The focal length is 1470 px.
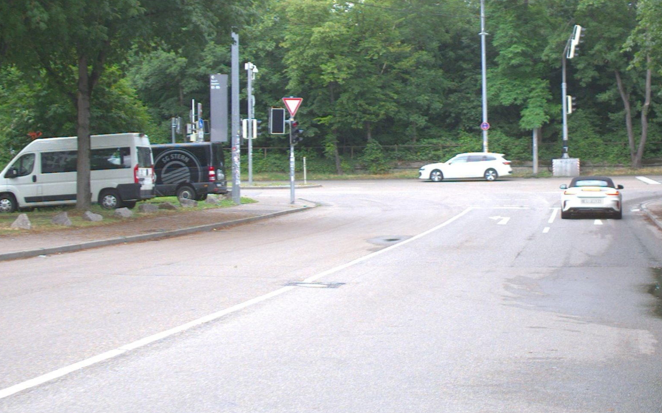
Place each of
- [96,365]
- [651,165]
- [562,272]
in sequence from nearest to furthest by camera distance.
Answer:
1. [96,365]
2. [562,272]
3. [651,165]

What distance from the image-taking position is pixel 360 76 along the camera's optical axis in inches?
3088

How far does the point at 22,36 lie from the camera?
34.6 meters

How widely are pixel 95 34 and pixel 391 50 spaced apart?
4223cm

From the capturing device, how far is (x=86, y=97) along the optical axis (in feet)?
141

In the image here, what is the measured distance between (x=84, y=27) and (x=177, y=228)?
18.6 feet

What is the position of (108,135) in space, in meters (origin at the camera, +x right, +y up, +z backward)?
(-7.09, 2.25, -46.71)

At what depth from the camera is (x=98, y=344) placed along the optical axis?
13.2 metres

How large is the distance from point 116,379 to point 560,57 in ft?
230

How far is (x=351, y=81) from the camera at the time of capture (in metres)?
77.5

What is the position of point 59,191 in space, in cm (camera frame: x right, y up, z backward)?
(-866, 48, -4684)

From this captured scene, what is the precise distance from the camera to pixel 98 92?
42443 mm

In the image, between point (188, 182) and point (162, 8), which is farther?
point (188, 182)

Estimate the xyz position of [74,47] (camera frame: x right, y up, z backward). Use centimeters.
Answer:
(-653, 403, -3744)

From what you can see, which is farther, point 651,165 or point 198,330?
point 651,165

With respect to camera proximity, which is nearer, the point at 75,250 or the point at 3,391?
the point at 3,391

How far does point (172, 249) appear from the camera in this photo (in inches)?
1164

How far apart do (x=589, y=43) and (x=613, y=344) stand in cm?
5936

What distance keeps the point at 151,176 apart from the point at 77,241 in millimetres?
15905

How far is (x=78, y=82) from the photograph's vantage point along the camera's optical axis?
43464mm

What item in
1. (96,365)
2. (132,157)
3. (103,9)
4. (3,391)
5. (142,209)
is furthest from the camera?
(132,157)

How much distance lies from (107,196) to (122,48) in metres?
6.47

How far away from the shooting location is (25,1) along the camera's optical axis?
115ft
